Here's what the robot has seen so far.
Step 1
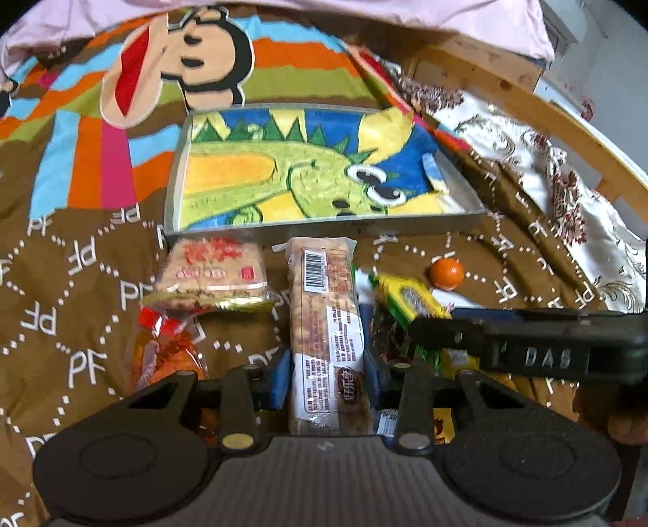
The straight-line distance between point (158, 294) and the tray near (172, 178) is 17.0 cm.
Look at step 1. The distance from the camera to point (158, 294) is 16.7 cm.
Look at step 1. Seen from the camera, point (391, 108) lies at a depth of 46.8 cm.
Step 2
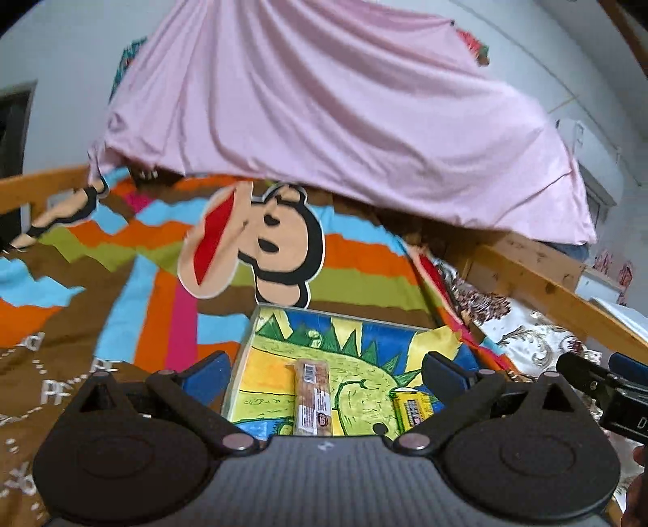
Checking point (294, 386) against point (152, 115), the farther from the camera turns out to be point (152, 115).
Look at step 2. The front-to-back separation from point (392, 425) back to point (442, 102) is 32.4 cm.
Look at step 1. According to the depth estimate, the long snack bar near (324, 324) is 15.4 cm from the camera.
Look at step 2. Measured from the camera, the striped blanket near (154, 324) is 33.9 cm away.
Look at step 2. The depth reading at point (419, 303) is 58.2 cm.
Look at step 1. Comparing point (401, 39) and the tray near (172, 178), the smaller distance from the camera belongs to the tray near (172, 178).
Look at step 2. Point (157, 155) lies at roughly 65.1 cm from the camera.
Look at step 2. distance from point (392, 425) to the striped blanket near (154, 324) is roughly 32.8 cm
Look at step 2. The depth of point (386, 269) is 62.2 cm.
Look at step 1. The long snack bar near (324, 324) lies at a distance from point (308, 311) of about 1.1 cm.
